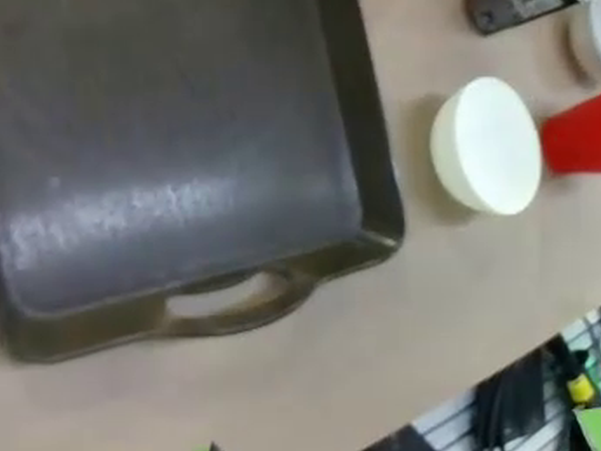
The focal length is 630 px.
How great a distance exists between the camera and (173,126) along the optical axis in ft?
1.22

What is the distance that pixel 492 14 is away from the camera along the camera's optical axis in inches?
21.29

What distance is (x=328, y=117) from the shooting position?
1.459 ft

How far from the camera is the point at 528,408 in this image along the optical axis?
2.510 feet

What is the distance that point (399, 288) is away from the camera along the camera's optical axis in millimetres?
470

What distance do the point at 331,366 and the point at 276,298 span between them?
0.08 metres

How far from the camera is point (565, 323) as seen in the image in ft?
1.99

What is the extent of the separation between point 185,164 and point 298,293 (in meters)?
0.10

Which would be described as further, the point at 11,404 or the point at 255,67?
the point at 255,67

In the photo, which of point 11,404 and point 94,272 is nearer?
point 11,404

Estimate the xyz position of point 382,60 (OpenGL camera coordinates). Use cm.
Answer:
(6.4, 13.1, -48.6)

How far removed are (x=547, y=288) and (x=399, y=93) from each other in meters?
0.26

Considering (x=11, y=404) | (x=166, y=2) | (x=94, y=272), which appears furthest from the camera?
(x=166, y=2)

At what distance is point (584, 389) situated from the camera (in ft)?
2.65

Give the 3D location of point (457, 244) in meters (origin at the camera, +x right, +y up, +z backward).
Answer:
(0.130, -0.017, -0.515)

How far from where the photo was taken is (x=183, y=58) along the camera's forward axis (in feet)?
1.25

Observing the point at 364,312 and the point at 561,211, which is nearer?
the point at 364,312

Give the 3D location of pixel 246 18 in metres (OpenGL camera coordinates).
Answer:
(-0.038, 0.139, -0.410)

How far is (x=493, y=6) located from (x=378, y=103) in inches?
7.50

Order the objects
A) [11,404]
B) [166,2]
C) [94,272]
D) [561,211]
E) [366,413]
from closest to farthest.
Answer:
[11,404]
[94,272]
[166,2]
[366,413]
[561,211]

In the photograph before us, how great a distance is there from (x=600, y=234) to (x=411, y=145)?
32.3 cm

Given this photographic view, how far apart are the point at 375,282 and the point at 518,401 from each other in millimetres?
413

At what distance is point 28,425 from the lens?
0.30 metres
